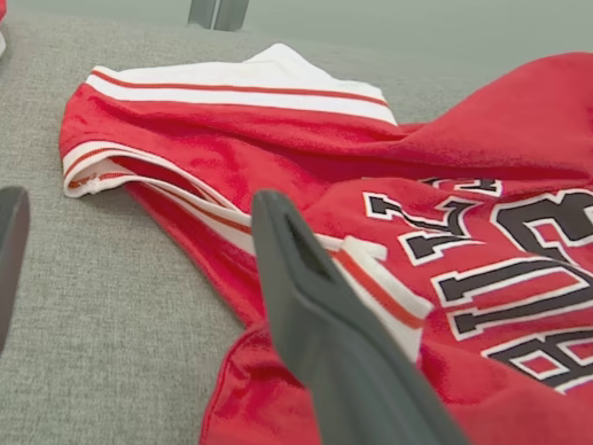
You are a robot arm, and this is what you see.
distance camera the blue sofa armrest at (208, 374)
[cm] I can't find the blue sofa armrest in this picture.
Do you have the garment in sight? Yes
